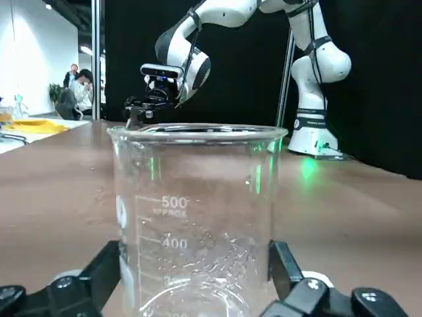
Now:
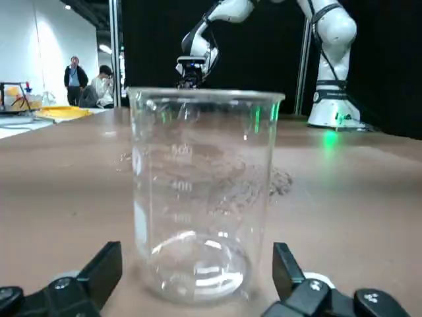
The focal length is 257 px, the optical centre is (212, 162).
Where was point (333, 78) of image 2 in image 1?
[313, 107]
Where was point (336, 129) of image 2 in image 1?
[315, 156]
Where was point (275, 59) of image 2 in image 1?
[258, 79]
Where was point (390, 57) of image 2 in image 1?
[366, 91]
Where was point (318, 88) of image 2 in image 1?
[298, 115]
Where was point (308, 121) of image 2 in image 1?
[289, 147]
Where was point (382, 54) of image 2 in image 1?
[359, 87]
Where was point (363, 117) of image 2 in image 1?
[341, 145]
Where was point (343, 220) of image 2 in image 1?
hidden
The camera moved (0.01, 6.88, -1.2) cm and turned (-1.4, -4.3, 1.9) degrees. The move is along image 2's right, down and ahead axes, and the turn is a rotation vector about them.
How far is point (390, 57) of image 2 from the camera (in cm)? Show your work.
Match in image 1: (366, 91)
Lens distortion: small
Corrected for the turn = (366, 91) rotated by (1.4, 4.3, -1.9) degrees = (392, 75)
Parallax in y = 75 − 57 = 18 px
Pixels from centre = 75 − 162 = -87 px
Depth = (focal length × move down − pixels from centre × move ahead) / parallax = (257 × 6.88 − (-87) × (-1.2)) / 18 = (1768.16 − 104.4) / 18 = 1663.76 / 18 = 92.4 cm
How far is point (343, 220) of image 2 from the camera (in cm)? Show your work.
Match in image 1: hidden, so can't triangulate
Estimated depth ≈ 25.8 cm
